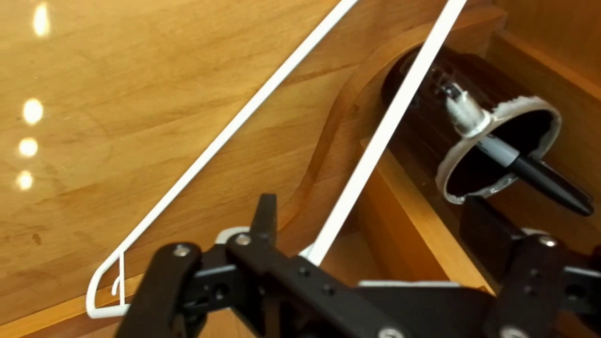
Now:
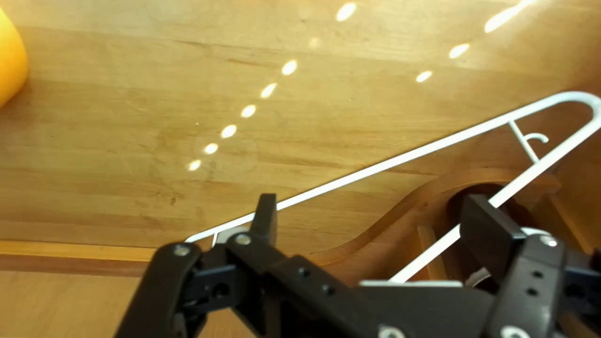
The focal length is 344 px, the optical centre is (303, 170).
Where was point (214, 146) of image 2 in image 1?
[30, 142]
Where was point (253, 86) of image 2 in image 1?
[11, 21]
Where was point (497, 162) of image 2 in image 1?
[423, 14]
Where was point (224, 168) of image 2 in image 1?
[70, 168]
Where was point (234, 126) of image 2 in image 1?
[35, 101]
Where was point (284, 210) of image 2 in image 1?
[189, 189]
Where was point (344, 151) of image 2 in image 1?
[218, 78]
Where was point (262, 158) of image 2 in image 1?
[112, 132]
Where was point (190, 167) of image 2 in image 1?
[21, 185]
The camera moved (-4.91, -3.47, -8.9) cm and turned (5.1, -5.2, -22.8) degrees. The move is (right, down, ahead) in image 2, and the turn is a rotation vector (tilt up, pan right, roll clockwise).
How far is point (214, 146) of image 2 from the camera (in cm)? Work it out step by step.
Same point in image 1: (30, 142)
Lens distortion: small
Corrected for the turn = (30, 142) rotated by (-5.1, 5.2, 22.8) degrees = (104, 83)
Disparity in x = 104 - 214 = -110 px
Pixels from centre = 104 - 303 = -199 px
Depth = (focal length × move right - pixels from centre × move ahead) / disparity = (344 × (-4.91) - (-199) × (-8.9)) / (-110) = (-1689.04 - 1771.1) / (-110) = -3460.14 / (-110) = 31.5 cm
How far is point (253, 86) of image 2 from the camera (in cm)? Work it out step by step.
Same point in image 1: (11, 21)
Lens distortion: small
Corrected for the turn = (11, 21) rotated by (-5.1, 5.2, 22.8) degrees = (136, -21)
Disparity in x = 136 - 253 = -117 px
Pixels from centre = 136 - 303 = -167 px
Depth = (focal length × move right - pixels from centre × move ahead) / disparity = (344 × (-4.91) - (-167) × (-8.9)) / (-117) = (-1689.04 - 1486.3) / (-117) = -3175.34 / (-117) = 27.1 cm
